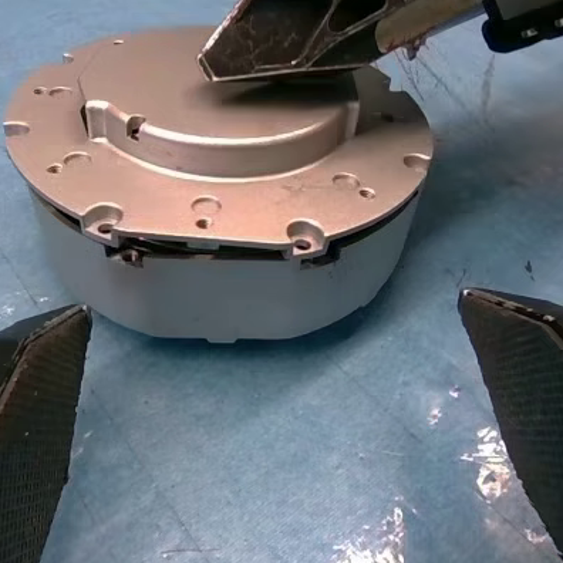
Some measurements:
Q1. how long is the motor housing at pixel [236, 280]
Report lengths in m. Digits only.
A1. 0.090

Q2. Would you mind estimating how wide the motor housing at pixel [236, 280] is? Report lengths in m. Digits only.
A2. 0.058

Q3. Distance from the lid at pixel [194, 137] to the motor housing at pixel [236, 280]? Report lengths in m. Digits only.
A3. 0.030

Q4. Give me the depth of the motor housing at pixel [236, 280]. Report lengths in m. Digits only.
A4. 0.105

